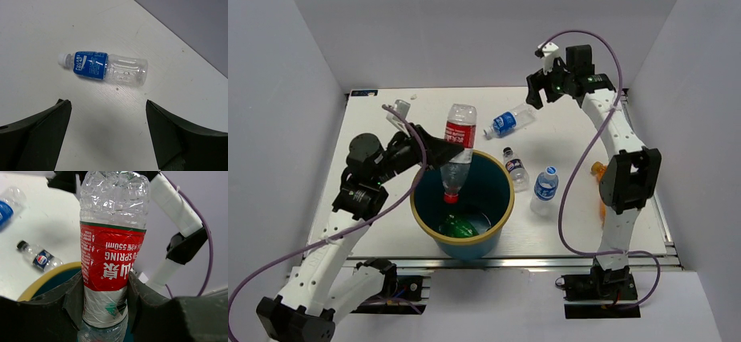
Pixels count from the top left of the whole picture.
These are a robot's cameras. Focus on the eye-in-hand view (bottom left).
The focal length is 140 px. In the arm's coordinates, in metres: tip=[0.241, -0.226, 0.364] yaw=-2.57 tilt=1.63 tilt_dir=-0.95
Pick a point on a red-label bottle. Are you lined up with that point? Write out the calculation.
Red-label bottle: at (112, 260)
Where the gripper would land if it went straight down: (18, 338)
Offset right in the image ≈ -0.022 m, after correcting for the viewing angle (in raw pixels, the point is right of the landing spot)
Offset up in the image ≈ -0.020 m, after correcting for the viewing angle (in raw pixels, the point is above the landing spot)
Image right, in the arm's axes = (cos(yaw), sin(yaw)) = (cos(-2.57), sin(-2.57)) = (-0.841, -0.541)
Image up, in the arm's axes = (-sin(yaw), cos(yaw)) = (0.541, -0.841)
Move = offset right × image right + offset up × image up = -0.022 × (-0.841, -0.541) + (-0.020) × (0.541, -0.841) = (0.008, 0.029) m
Target = tip + move = (0.241, -0.226) + (0.008, 0.029) = (0.249, -0.197) m
Distance to move = √(0.008² + 0.029²) = 0.030 m
Lined up (within 0.02 m)? 0.030 ≥ 0.02, so no
